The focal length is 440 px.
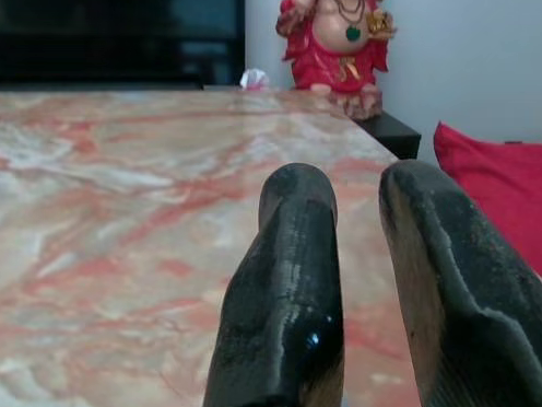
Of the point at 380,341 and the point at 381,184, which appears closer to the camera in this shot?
the point at 381,184

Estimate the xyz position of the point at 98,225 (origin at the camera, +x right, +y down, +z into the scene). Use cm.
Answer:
(-14.2, 1.9, 37.6)

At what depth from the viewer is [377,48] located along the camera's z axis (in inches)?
48.37

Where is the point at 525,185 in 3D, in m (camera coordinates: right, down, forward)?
(0.419, -0.029, 0.702)

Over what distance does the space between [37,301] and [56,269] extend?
0.114 feet

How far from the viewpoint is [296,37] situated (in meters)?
1.163

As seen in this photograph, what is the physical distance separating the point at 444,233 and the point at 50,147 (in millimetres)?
555

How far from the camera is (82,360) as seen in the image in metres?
0.247

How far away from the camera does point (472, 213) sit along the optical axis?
0.236ft

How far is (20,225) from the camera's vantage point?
0.373 meters

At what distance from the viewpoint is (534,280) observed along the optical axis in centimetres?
6.3

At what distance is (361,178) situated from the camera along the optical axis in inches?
18.75

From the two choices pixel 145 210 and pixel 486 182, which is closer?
pixel 145 210

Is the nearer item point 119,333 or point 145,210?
point 119,333

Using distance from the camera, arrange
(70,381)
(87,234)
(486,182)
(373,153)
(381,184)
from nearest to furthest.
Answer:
1. (381,184)
2. (70,381)
3. (87,234)
4. (373,153)
5. (486,182)

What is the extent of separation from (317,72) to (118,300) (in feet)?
3.372

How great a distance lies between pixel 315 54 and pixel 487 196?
664mm

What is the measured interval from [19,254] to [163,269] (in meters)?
0.110

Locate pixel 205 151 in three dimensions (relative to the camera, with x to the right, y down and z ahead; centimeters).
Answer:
(-7.8, -6.2, 53.7)

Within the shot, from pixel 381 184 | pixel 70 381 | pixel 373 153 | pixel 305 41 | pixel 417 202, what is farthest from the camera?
pixel 305 41

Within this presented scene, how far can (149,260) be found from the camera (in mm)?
332

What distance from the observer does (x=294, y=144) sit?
0.567 m

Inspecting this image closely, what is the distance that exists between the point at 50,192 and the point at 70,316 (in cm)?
19.2
